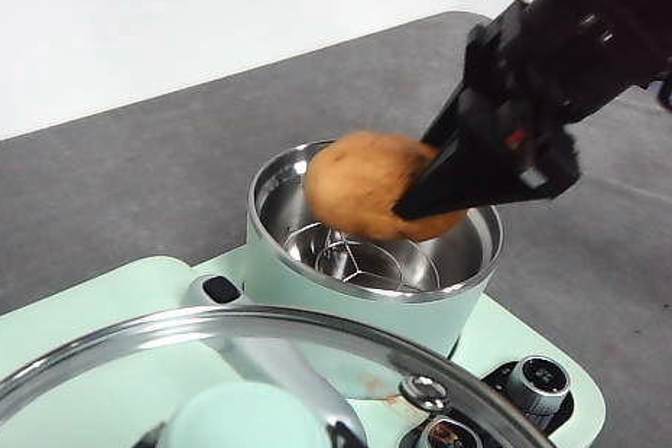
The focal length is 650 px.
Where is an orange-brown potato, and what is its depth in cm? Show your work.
Pixel: (357, 178)
Edge pixels: (382, 239), (386, 135)
Apparent size = √((386 − 382)² + (239 − 135)²) = 104 px
Real size ≈ 6.2 cm
Distance = focal length × real size ÷ apparent size = 650 × 6.2 ÷ 104 = 38.8 cm
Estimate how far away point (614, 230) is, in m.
0.647
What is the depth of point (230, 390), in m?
0.116
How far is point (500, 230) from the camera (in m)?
0.389
